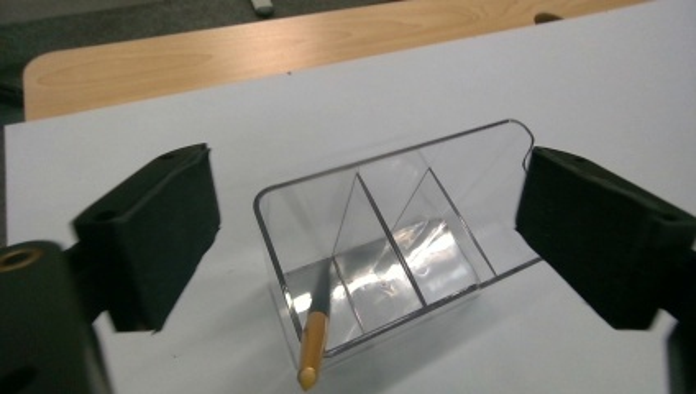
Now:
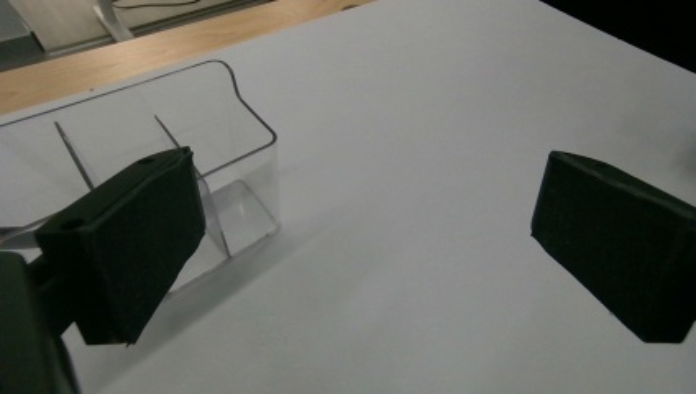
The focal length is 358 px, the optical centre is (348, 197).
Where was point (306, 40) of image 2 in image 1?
[505, 54]
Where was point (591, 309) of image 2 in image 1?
out of view
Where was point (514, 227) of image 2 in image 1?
out of view
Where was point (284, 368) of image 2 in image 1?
out of view
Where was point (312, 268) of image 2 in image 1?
[516, 350]
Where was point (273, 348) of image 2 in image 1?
out of view
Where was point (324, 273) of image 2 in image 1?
[529, 360]
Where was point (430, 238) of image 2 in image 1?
[648, 348]
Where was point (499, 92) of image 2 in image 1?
out of view
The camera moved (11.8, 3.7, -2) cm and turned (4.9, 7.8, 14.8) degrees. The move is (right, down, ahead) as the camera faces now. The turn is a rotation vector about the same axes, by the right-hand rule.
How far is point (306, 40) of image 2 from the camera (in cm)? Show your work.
Match in image 1: (505, 54)
Lens distortion: small
Corrected for the turn = (505, 54) rotated by (-4.9, -7.8, -14.8) degrees = (412, 67)
Disparity in x = 412 - 306 = 106 px
Pixels from centre = 412 - 348 = 64 px
Depth = (focal length * move right - pixels from centre * move ahead) / disparity = (358 * 11.8 - 64 * (-2)) / 106 = (4224.4 - (-128)) / 106 = 4352.4 / 106 = 41.1 cm
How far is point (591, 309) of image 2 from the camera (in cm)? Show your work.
Match in image 1: out of view, so can't triangulate
Estimated depth ~ 24.1 cm
